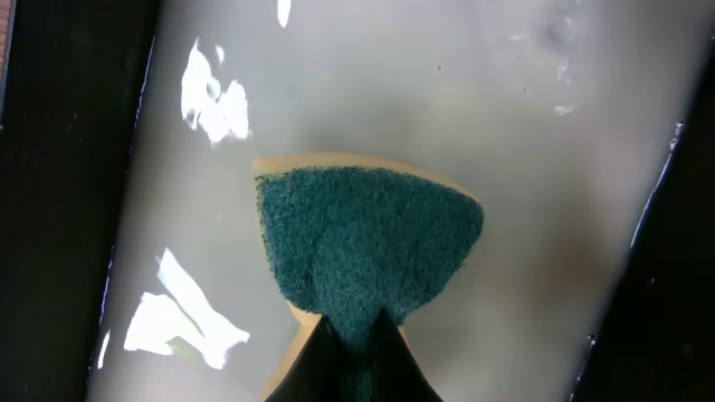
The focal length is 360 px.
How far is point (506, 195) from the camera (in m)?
0.122
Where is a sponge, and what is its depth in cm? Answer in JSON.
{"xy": [371, 223], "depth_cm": 9.2}
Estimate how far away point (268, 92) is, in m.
0.115
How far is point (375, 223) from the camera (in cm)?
9.3
